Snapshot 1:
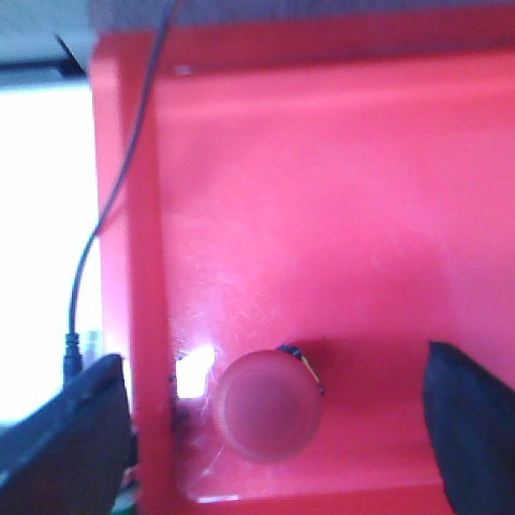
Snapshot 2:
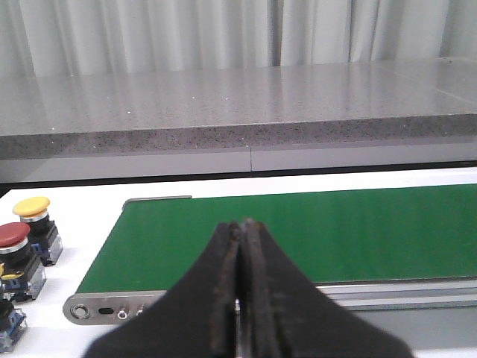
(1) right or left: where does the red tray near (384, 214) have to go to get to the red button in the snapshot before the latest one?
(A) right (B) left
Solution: (B)
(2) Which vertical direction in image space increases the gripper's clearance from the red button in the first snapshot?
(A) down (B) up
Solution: (B)
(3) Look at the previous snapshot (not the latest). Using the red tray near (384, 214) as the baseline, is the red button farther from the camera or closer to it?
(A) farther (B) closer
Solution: (B)
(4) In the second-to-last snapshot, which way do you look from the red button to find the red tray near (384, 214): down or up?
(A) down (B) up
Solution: (B)
